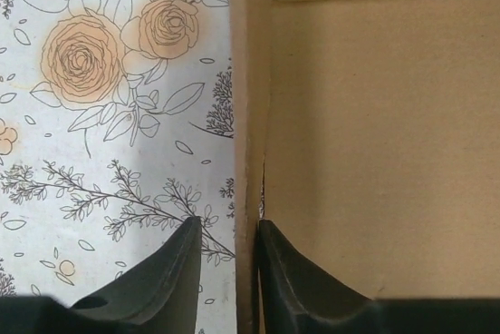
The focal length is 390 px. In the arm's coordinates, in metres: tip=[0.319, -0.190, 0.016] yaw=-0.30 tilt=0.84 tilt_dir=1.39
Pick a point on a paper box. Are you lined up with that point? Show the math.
Paper box: at (426, 68)
Where the gripper would land, going straight down: (236, 222)
Gap right in the picture ≈ 0.075 m
Gap up in the picture ≈ 0.063 m
Picture right, in the arm's axes = (cos(yaw), sin(yaw)) = (cos(-0.30), sin(-0.30)) = (0.955, -0.296)
Picture up, in the arm's axes = (-sin(yaw), cos(yaw)) = (0.296, 0.955)
Move = gap right * picture right + gap up * picture up = 0.075 * (0.955, -0.296) + 0.063 * (0.296, 0.955) = (0.090, 0.038) m
Target = tip + move = (0.319, -0.190) + (0.090, 0.038) = (0.409, -0.152) m
Length of the move = sqrt(0.090^2 + 0.038^2) = 0.098 m
Lined up (within 0.02 m)? 0.098 >= 0.02, so no
